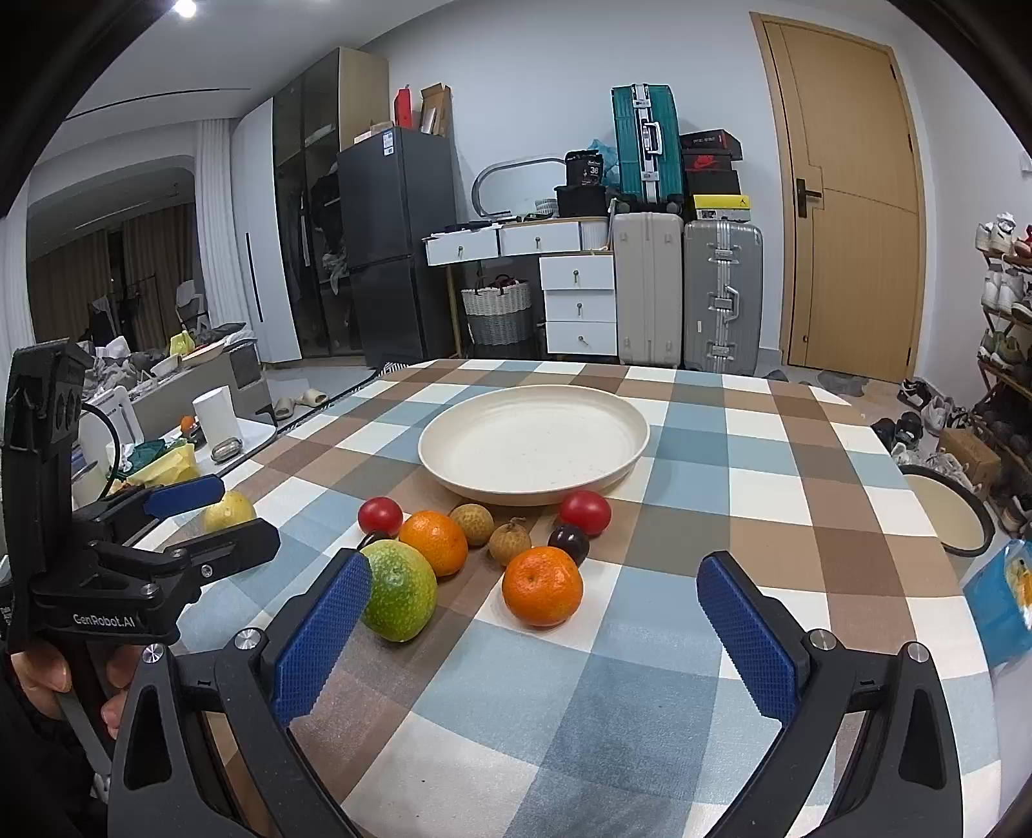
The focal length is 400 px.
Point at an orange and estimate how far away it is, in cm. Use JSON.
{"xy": [542, 586], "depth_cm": 18.9}
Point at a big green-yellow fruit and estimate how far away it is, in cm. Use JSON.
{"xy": [403, 601], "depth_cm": 17.7}
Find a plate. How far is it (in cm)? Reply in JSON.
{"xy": [521, 446], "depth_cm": 37.5}
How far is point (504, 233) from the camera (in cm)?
193.9
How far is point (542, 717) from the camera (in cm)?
15.1
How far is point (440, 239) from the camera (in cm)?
200.2
